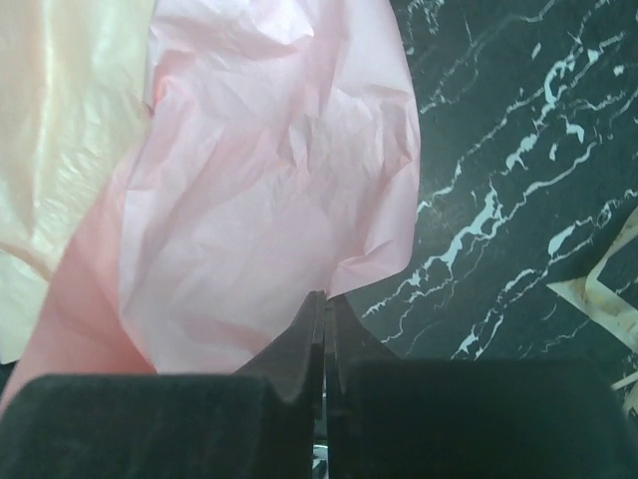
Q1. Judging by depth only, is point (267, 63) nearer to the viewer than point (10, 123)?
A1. Yep.

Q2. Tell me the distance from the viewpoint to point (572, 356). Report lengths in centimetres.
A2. 32.7 centimeters.

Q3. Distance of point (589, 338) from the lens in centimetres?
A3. 32.4 centimeters.

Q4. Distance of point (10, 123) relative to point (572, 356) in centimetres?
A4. 40.7 centimeters.

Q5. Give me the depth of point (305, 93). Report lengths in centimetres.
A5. 20.5 centimeters.

